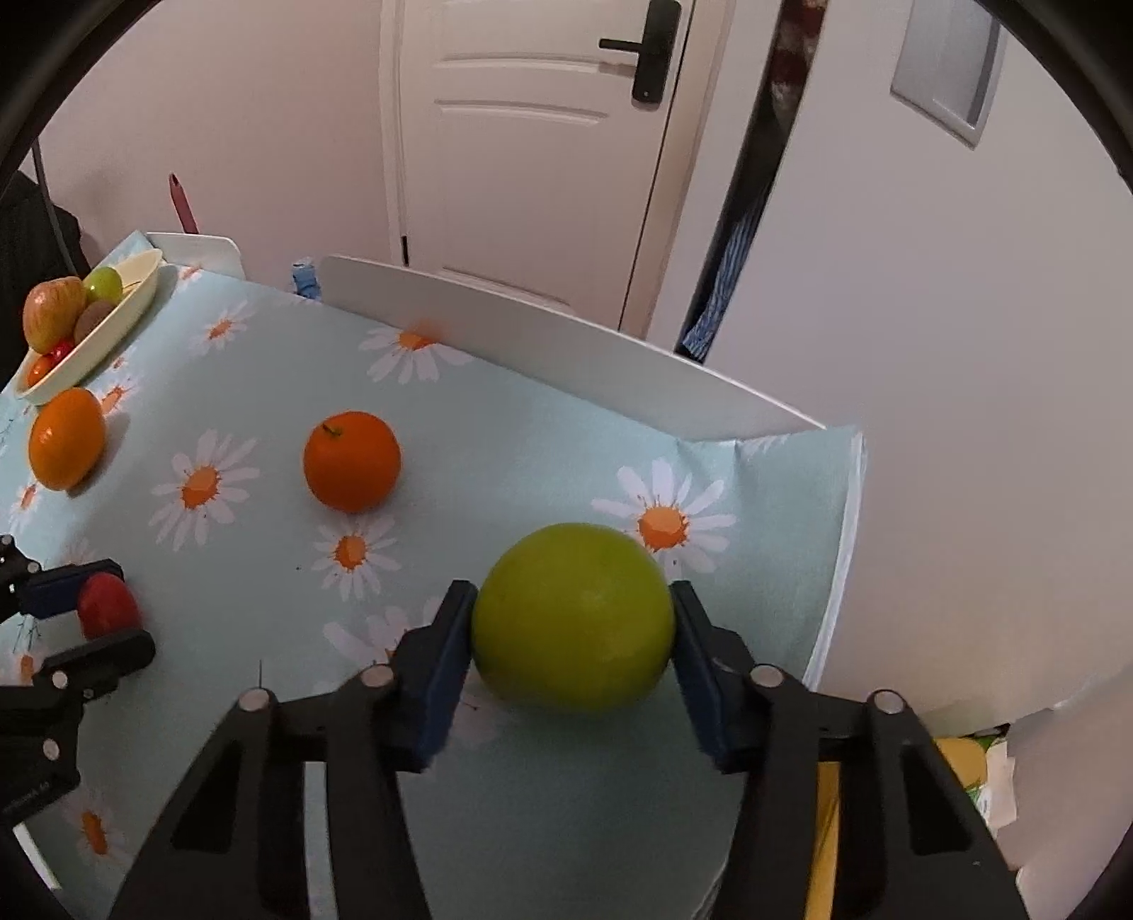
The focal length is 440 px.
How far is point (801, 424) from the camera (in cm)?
14.6
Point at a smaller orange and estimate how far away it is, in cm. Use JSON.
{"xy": [352, 455], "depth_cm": 12.9}
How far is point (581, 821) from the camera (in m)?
0.098
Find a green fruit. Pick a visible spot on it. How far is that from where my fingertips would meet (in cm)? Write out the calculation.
Where the fingertips would meet: at (571, 602), depth ≈ 12.9 cm
Green fruit: at (572, 618), depth ≈ 8.8 cm
Forward = object depth - fingertip depth = 8.8 - 12.9 = -4.1 cm
Right of the fingertips ≈ 0.0 cm
Down from the fingertips ≈ -0.8 cm
Straight-line distance = sqrt(forward^2 + right^2 + down^2) = sqrt((-4.1)^2 + 0.0^2 + (-0.8)^2) = 4.2 cm
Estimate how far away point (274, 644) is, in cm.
11.4
